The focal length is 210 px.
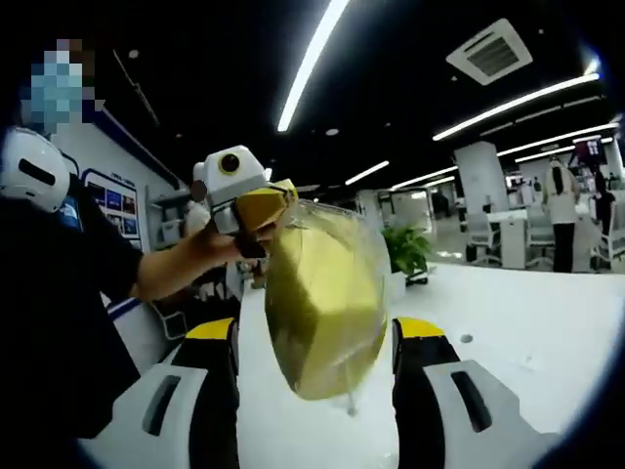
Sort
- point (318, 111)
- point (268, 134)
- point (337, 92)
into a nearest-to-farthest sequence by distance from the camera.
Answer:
point (337, 92) < point (318, 111) < point (268, 134)

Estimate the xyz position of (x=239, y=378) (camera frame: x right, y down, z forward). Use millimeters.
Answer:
(-206, 408, 439)

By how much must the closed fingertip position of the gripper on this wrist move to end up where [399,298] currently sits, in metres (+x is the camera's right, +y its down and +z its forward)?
(0.351, 0.228, 0.663)

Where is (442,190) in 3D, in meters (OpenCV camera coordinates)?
(3.313, -1.067, 4.516)

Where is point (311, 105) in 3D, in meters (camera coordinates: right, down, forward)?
(-0.044, -1.739, 2.468)

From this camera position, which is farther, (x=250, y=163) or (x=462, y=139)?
(x=462, y=139)

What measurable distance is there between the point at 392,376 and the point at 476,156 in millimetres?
5610

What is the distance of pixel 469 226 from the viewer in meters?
2.709

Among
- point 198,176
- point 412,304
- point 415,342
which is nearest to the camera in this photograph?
point 415,342

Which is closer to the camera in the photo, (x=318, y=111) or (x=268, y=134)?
(x=318, y=111)

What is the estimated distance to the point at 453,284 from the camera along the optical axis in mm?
757

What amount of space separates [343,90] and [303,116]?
0.766 metres

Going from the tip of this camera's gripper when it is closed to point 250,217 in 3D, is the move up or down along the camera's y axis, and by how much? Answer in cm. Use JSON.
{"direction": "up", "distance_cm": 6.5}

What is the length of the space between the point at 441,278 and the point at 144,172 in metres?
3.105

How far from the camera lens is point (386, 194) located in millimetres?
5244

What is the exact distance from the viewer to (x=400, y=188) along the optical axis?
5.307m

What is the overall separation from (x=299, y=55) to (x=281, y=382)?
2400mm

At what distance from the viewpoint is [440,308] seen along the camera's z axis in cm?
60.7

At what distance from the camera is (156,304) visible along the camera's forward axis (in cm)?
147.0

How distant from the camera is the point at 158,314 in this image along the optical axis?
1446 millimetres

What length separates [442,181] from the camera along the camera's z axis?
4.513 meters

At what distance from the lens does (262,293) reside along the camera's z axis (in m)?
1.306

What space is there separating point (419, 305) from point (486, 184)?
4996 mm

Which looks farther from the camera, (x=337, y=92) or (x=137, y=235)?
(x=337, y=92)

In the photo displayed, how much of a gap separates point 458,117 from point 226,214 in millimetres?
4229

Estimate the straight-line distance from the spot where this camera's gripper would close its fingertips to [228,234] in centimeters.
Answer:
11.7

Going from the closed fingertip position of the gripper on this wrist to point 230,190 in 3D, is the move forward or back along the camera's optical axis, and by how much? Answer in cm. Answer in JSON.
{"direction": "forward", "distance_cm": 8.7}
